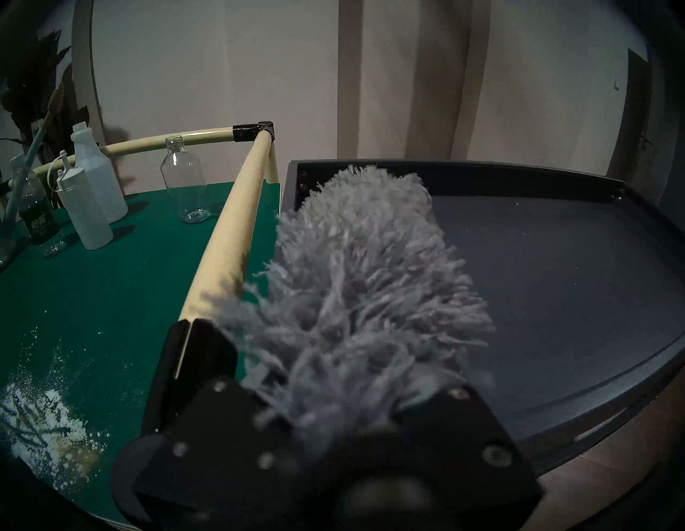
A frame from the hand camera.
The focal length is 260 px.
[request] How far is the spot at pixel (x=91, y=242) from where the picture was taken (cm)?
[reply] Depth: 35.4 cm.
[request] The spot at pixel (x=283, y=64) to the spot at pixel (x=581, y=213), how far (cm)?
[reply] Roughly 126.1 cm.
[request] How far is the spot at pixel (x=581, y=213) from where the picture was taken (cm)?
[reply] Depth: 38.5 cm.
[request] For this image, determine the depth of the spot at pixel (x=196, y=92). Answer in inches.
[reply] Somewhere near 47.2 in.
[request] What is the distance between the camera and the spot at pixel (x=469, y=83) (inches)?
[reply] 52.8 in or so.
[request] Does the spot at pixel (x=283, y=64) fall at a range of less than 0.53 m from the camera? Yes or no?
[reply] no
